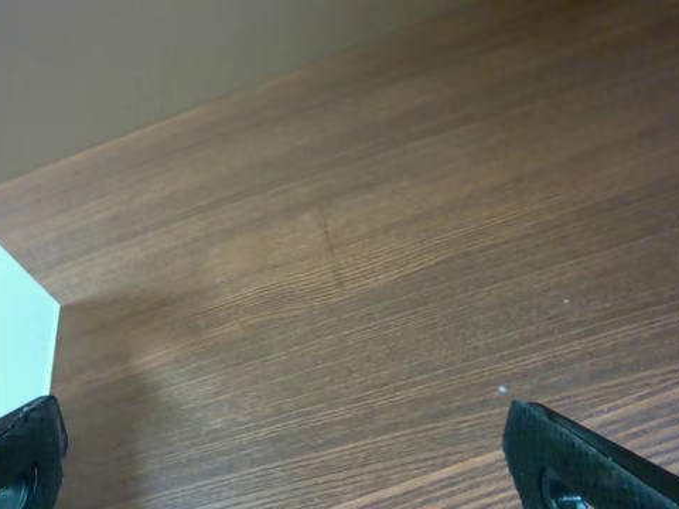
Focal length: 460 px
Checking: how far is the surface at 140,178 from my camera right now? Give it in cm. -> approx. 48.0 cm
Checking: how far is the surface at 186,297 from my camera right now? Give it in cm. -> approx. 33.7 cm
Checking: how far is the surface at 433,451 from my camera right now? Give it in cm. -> approx. 22.9 cm
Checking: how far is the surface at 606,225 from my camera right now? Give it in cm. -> approx. 30.4 cm
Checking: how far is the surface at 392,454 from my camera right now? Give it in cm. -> approx. 23.1 cm
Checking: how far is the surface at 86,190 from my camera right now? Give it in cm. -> approx. 48.9 cm
